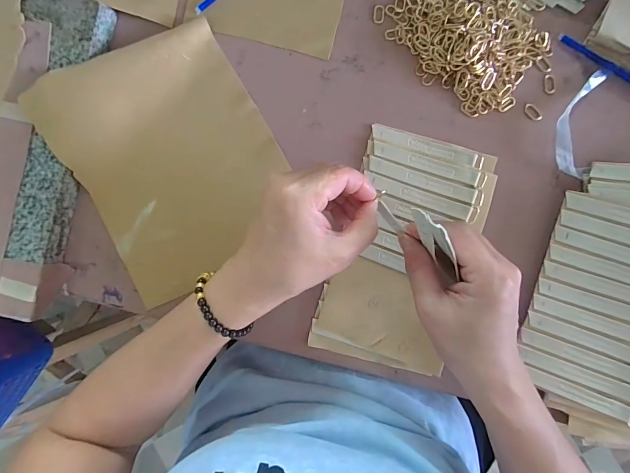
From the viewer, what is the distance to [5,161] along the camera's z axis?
1.058 ft

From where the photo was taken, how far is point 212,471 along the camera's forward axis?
234mm

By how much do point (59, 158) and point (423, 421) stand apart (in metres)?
0.409

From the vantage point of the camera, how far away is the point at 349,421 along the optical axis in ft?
0.973

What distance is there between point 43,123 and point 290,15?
0.247 metres

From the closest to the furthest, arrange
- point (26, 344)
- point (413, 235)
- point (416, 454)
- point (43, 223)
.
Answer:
1. point (413, 235)
2. point (416, 454)
3. point (43, 223)
4. point (26, 344)

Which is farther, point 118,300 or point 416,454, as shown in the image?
point 118,300

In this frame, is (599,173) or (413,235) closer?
(413,235)

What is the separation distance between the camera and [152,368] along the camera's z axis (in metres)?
0.274

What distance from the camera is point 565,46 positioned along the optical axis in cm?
30.1

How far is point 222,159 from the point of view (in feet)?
1.073

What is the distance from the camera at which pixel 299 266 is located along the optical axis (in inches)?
9.13

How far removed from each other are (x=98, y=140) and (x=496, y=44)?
37.6cm

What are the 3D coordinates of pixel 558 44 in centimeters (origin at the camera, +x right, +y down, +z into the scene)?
(22.9, -17.9, 30.1)

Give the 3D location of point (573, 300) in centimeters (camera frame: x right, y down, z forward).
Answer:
(22.8, 5.6, 30.1)

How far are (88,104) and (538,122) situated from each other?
1.358 ft

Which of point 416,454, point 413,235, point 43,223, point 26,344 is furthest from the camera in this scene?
point 26,344

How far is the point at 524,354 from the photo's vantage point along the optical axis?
0.311 metres

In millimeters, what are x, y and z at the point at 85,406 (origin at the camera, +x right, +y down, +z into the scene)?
(-173, 127, 285)

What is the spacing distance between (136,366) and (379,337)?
20.1 cm

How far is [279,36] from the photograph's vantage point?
1.062 feet

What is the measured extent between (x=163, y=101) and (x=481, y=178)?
303 millimetres

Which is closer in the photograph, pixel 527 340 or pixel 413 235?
pixel 413 235
